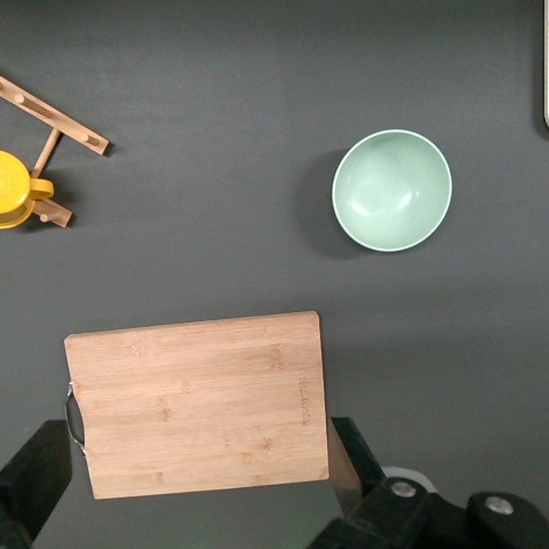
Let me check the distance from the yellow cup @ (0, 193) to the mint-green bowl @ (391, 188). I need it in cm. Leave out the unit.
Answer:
44.0
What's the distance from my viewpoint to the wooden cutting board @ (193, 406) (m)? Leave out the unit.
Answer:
0.590
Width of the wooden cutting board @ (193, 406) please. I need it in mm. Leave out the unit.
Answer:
324
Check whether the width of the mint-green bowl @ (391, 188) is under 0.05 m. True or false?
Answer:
false
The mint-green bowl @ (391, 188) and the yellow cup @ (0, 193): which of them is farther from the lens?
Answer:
mint-green bowl
